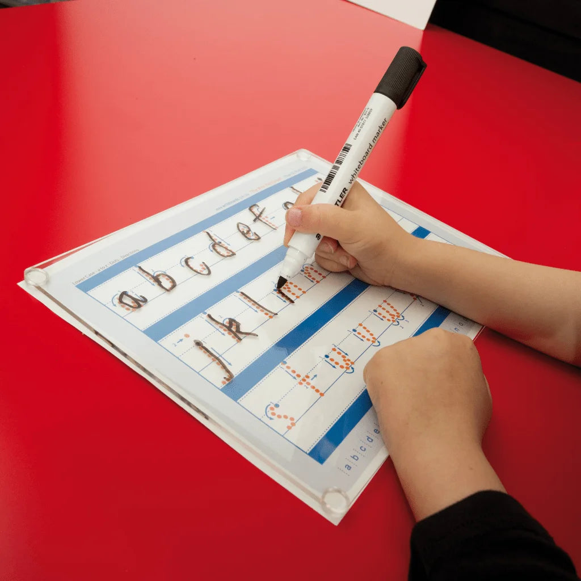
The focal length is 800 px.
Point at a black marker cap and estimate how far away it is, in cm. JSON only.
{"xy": [402, 76], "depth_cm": 41.1}
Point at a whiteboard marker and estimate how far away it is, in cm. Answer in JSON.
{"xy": [358, 149], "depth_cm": 40.9}
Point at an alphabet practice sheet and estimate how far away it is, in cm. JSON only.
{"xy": [253, 328], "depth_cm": 37.3}
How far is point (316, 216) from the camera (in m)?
0.39
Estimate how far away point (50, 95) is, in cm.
49.0
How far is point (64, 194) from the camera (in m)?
0.42
